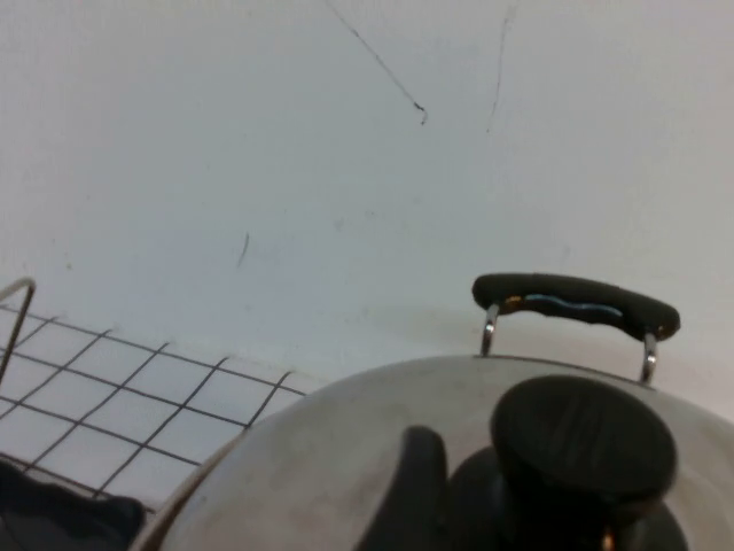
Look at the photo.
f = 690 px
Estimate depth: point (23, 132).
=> 411 millimetres
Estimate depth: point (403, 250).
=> 386 millimetres
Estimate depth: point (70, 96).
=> 395 millimetres
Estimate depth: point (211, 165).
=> 393 millimetres
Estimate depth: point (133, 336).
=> 471 millimetres
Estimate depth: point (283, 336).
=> 444 millimetres
